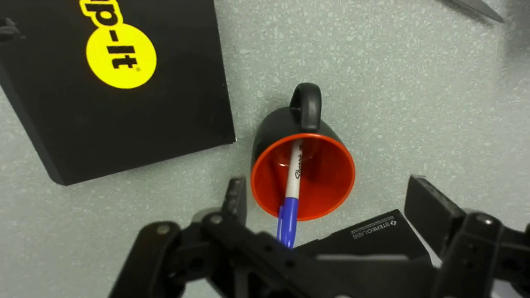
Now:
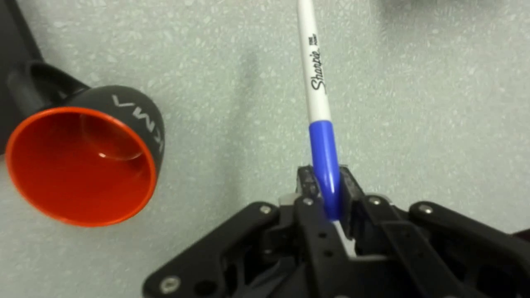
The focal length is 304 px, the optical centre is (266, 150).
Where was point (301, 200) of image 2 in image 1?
on the gripper
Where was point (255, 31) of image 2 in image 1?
[397, 63]
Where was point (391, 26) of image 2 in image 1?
[511, 64]
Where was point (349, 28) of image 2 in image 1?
[475, 64]
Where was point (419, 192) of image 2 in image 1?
[502, 203]
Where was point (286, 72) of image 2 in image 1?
[414, 97]
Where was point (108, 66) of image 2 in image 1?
[272, 86]
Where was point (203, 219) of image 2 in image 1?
hidden
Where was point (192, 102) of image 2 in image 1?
[331, 118]
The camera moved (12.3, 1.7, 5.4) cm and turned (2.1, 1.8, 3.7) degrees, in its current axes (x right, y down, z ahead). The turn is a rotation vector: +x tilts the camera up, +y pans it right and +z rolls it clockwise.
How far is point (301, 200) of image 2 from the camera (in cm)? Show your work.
Same point in image 1: it moves with the camera, so can't triangulate
Depth by eye ~ 12.8 cm
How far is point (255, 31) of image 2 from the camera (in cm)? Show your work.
Same point in image 1: (397, 63)
Lens distortion: small
With the camera's turn undone = (397, 63) rotated by (-2.1, -1.8, -3.7) degrees = (379, 68)
Parallax in x = 379 - 255 = 124 px
Pixels from centre = 379 - 266 = 113 px
Depth = (focal length * move right - pixels from centre * move ahead) / parallax = (304 * 12.3 - 113 * 5.4) / 124 = (3739.2 - 610.2) / 124 = 3129 / 124 = 25.2 cm
